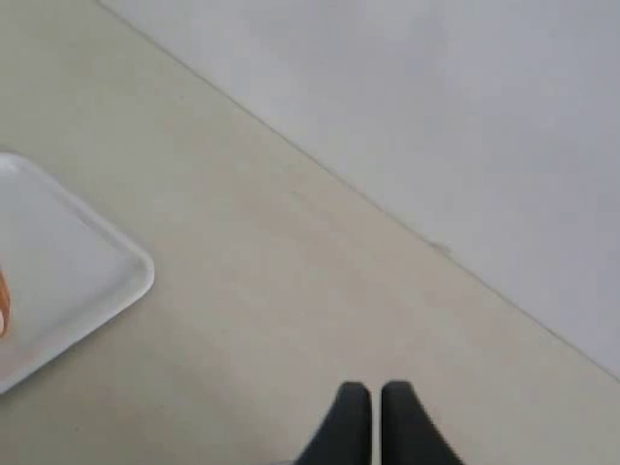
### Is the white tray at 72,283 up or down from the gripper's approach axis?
Down.

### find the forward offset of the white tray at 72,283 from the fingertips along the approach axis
About 0.269 m.

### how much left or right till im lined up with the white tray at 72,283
0.204 m to the left.

